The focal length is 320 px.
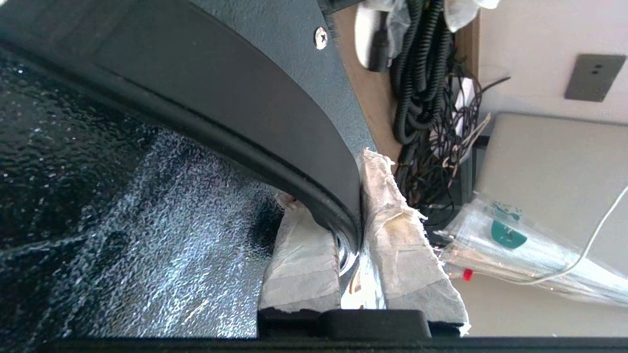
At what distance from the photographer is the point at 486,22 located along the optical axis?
886 millimetres

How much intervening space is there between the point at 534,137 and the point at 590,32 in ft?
1.179

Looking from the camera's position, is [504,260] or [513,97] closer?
[504,260]

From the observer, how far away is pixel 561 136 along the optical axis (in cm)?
104.6

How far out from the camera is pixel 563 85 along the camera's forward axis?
0.961m

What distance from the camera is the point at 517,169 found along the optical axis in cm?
105.0

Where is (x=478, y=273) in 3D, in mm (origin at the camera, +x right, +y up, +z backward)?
(484, -282, -939)

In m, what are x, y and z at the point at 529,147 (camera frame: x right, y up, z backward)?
(0.723, 0.107, -1.068)

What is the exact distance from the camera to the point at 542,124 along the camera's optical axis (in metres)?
1.084

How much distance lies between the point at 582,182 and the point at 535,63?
394 mm

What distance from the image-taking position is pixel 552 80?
96.1 centimetres

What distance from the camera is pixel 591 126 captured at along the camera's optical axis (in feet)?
3.358

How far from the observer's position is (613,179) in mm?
944

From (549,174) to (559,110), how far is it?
0.740 feet

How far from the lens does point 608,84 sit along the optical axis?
0.902 meters

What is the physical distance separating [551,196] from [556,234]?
0.401 feet

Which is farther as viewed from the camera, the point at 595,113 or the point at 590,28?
the point at 595,113

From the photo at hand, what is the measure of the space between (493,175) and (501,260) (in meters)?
0.342

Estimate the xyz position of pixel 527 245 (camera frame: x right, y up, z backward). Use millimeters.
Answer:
(548, -173, -816)

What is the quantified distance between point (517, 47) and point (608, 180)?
48.5cm

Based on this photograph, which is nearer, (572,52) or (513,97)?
(572,52)
